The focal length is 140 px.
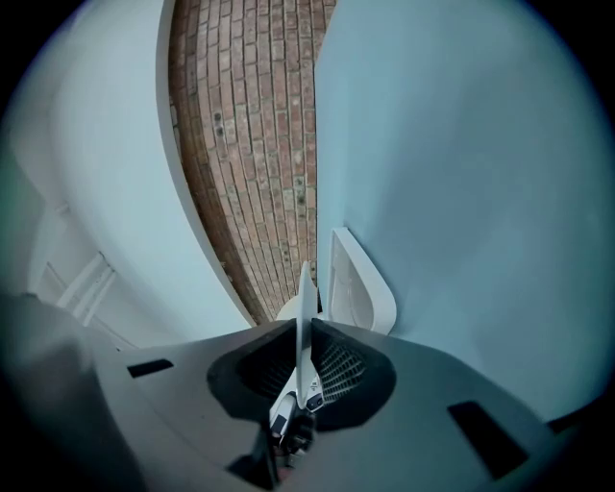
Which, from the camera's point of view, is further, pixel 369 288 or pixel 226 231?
pixel 226 231

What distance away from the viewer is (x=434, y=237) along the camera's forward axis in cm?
9.0

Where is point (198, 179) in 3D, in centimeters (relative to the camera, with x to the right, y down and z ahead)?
(-58.2, -36.9, 62.8)

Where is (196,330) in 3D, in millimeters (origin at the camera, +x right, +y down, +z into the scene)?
(-1370, 1012, 1398)

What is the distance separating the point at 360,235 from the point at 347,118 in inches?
8.83

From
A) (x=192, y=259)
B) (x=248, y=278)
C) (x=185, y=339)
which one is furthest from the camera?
(x=185, y=339)

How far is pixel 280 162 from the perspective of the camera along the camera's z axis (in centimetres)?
63.4

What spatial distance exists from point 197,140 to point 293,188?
1.823ft

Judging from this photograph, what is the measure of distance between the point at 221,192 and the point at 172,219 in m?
0.308

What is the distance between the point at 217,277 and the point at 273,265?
0.391 metres

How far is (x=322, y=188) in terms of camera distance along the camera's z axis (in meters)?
0.565

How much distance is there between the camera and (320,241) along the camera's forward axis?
0.746 metres

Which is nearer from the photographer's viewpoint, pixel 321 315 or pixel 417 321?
pixel 417 321

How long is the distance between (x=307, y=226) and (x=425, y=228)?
2.506ft

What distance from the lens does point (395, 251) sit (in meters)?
0.144

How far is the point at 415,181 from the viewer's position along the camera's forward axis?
0.332 ft

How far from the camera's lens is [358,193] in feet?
0.743

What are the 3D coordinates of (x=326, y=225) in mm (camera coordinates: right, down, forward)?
(73, -89, 558)

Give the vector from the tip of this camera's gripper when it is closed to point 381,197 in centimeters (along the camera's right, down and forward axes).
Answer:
(9.7, -11.4, 5.3)

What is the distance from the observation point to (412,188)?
0.107 m

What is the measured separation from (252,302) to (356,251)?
4.338 feet

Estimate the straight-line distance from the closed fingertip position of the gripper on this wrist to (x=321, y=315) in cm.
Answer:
98.6

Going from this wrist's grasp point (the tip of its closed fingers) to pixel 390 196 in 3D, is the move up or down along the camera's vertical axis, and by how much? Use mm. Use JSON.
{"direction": "up", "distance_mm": 110}

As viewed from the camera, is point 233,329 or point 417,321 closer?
point 417,321

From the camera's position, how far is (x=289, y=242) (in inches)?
35.90

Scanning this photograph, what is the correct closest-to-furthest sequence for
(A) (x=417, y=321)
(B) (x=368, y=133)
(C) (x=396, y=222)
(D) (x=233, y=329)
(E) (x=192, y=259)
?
(A) (x=417, y=321) → (C) (x=396, y=222) → (B) (x=368, y=133) → (E) (x=192, y=259) → (D) (x=233, y=329)

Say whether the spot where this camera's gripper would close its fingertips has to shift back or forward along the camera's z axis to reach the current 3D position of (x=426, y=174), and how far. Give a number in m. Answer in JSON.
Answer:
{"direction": "back", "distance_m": 0.018}
